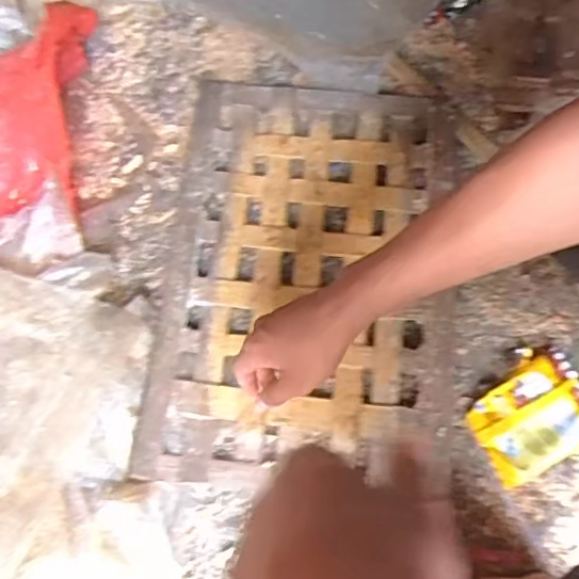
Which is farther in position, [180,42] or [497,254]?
[180,42]

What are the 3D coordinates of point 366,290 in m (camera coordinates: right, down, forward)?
(0.055, 0.001, 0.453)

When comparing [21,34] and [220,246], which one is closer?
[220,246]

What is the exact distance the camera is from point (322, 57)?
0.84 metres

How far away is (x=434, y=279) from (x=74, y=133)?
1.970 feet

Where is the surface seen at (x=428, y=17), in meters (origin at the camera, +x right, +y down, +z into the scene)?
(0.198, -0.389, 0.917)

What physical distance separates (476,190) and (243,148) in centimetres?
48.0

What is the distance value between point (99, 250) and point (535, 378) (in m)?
0.53

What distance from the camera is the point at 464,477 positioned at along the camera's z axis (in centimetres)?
66.7

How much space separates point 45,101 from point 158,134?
143 millimetres

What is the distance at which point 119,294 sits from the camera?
2.427 feet

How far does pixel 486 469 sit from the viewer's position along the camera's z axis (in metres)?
0.67

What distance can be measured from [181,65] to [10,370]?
1.555ft

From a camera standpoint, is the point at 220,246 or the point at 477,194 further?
the point at 220,246

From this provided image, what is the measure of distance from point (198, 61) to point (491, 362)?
55.6cm

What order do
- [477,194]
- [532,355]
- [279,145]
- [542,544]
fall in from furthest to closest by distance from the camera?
[279,145]
[532,355]
[542,544]
[477,194]

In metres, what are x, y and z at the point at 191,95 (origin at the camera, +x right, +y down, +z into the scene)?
(-0.132, -0.260, 0.849)

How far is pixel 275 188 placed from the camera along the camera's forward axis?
0.78 meters

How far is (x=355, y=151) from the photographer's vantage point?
2.655ft

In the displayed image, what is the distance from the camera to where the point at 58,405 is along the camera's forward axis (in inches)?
25.01

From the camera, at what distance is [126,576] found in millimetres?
571

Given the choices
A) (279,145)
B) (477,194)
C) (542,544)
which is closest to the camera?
(477,194)

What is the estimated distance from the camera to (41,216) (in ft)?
2.32
